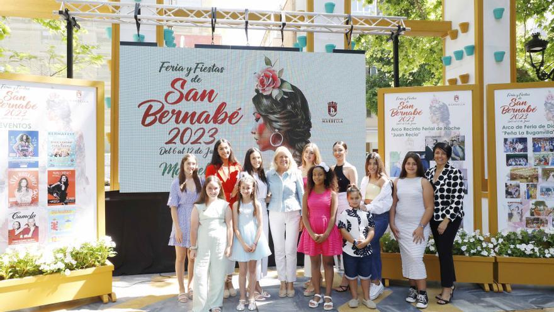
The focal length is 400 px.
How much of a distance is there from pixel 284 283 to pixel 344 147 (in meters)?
1.70

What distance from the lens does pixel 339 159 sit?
471 centimetres

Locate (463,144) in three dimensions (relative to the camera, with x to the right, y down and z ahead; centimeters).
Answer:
(238, -15, 511)

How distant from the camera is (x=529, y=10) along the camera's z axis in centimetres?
999

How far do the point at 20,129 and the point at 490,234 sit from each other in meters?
5.52

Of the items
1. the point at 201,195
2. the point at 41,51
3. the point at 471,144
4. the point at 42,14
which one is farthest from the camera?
the point at 41,51

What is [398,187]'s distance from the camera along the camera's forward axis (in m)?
4.31

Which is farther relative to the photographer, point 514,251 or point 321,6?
point 321,6

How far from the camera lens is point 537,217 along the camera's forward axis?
484 centimetres

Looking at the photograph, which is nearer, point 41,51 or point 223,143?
point 223,143

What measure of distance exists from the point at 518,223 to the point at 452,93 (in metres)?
1.79

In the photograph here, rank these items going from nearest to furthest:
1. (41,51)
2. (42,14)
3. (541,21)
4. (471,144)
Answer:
(471,144), (42,14), (541,21), (41,51)

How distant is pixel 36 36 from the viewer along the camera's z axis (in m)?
12.5

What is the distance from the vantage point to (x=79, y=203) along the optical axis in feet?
14.7

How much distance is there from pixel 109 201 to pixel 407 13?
30.9 ft

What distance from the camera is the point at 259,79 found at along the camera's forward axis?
225 inches

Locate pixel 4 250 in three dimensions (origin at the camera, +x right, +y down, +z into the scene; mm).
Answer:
(-2787, 965, 4078)

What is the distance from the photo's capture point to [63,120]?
14.4 ft

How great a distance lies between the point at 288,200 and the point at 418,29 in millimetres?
4730

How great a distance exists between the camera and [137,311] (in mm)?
4145

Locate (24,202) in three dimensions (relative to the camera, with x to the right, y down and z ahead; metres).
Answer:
(-2.64, 0.49, 4.18)

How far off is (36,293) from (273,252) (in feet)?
10.2

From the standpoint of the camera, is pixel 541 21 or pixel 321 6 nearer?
pixel 321 6
